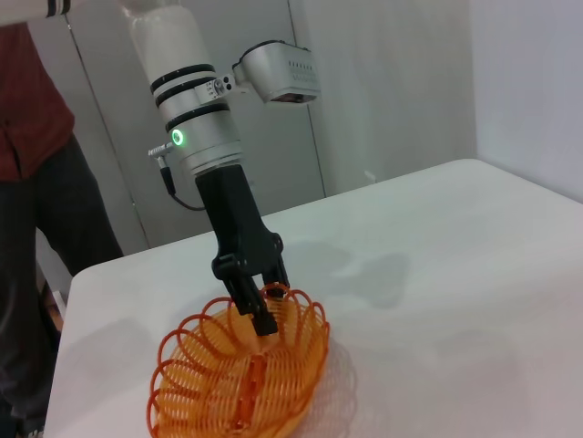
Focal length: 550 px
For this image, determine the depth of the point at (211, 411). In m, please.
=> Approximately 0.397 m.
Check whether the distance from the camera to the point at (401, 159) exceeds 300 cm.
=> No.
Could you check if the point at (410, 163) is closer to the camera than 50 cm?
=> No.
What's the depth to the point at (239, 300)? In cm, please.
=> Approximately 42.7 cm.
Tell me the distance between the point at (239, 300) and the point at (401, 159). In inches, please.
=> Approximately 37.9 in.
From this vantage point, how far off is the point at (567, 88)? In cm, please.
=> Approximately 61.0 cm.
